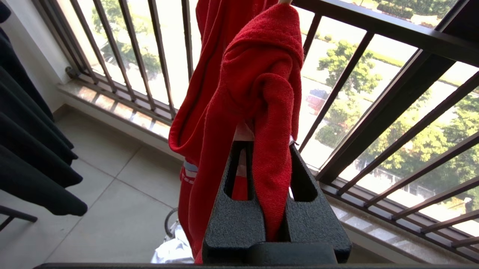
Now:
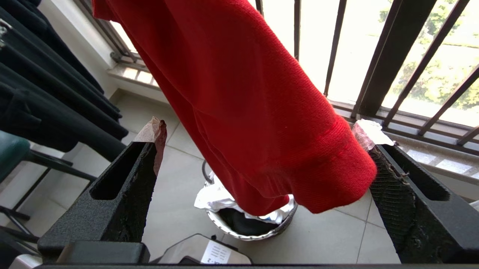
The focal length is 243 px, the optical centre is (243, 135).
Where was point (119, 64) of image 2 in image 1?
[74, 80]
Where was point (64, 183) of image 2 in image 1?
out of view
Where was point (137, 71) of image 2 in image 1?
[96, 93]
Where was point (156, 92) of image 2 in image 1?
[114, 120]
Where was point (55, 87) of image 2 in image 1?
[10, 127]
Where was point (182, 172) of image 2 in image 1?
[132, 213]
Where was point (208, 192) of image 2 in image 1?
[168, 248]
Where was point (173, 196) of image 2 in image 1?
[117, 240]
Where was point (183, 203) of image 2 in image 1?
[129, 249]
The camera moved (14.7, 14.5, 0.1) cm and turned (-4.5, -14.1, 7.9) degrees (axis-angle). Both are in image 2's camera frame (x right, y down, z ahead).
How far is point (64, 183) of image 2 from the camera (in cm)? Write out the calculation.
Same point in image 1: out of view, so can't triangulate
Depth by eye ≈ 150.7 cm
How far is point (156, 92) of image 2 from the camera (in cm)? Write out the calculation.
Same point in image 1: (114, 120)
Lens distortion: small
Corrected for the turn = (114, 120) rotated by (4.5, 14.1, -7.9) degrees = (180, 115)
Shift in x = 180 - 156 = 24 px
Pixels from centre = 180 - 243 = -63 px
Depth = (focal length · move right - pixels from centre · move ahead) / shift = (243 · 14.7 - (-63) · 0.1) / 24 = (3572.1 - (-6.3)) / 24 = 3578.4 / 24 = 149.1 cm
